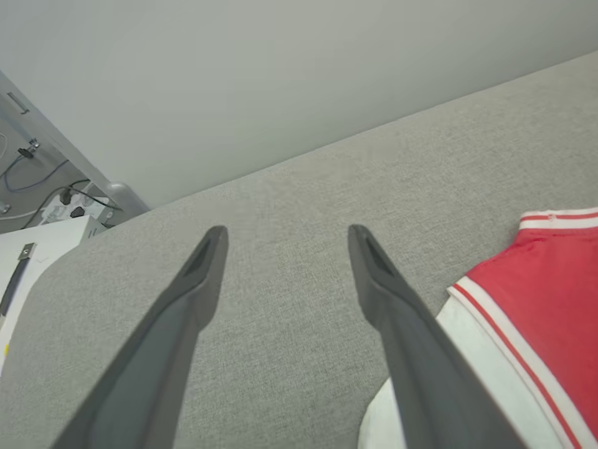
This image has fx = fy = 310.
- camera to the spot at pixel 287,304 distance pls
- roughly 24.3 cm
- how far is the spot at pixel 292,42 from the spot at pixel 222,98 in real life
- roughly 13.8 cm
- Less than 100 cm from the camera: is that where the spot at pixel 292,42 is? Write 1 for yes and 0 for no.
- 1
